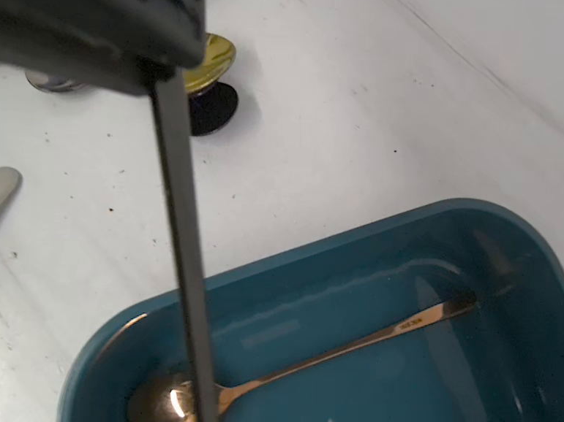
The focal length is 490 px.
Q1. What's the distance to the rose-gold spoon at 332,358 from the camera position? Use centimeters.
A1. It's roughly 27.9 centimeters from the lens.

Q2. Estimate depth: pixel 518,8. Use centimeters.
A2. It's 37.2 centimeters away.

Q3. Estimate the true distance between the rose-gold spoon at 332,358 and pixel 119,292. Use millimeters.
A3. Approximately 129 millimeters.

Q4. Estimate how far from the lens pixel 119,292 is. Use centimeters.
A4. The depth is 28.5 centimeters.

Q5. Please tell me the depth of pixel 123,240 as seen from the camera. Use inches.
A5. I'd estimate 11.6 inches.

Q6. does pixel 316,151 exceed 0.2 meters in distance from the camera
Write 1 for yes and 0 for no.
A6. 1

